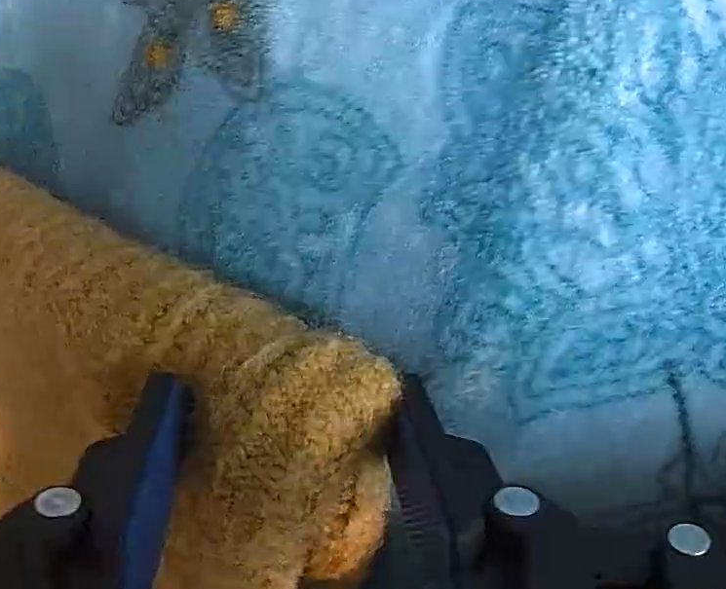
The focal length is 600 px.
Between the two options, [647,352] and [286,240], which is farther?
[286,240]

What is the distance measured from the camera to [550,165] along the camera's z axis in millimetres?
100

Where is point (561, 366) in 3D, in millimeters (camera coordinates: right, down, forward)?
(38, 14, 110)

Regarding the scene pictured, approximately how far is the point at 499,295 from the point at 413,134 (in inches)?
1.38

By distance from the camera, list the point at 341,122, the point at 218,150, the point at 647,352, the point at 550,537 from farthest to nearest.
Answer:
1. the point at 218,150
2. the point at 341,122
3. the point at 647,352
4. the point at 550,537

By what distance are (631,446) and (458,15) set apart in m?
0.089

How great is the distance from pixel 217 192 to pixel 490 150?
73 mm

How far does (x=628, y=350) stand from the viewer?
0.339ft

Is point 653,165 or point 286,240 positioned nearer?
point 653,165

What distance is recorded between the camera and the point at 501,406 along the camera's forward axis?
0.119 metres

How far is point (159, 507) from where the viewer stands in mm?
91

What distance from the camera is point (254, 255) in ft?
0.476

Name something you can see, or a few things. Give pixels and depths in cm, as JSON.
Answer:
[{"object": "blue flowered blanket", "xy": [575, 55], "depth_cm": 9.2}, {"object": "sweater", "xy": [49, 289], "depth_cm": 14.4}]

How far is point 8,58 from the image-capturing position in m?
0.197

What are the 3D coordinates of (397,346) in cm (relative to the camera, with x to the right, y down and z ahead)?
(0.7, 1.1, 12.9)

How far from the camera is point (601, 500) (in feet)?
0.375

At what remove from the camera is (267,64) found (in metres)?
0.128
